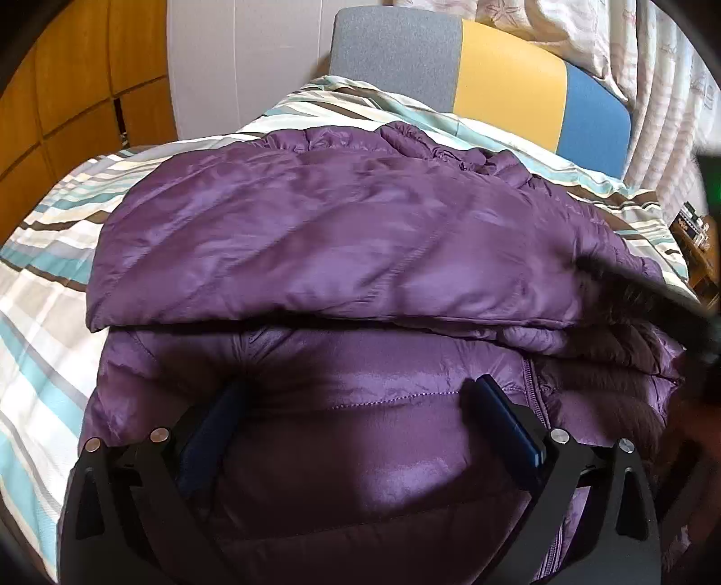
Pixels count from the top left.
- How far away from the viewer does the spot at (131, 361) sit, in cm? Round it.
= 9
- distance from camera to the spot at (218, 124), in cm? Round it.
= 105
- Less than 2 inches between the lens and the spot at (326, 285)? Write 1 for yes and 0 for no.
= 0
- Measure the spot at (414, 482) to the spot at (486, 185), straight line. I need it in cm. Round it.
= 16
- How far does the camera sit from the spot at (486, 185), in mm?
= 146
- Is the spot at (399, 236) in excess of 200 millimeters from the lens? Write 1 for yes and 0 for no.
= 0
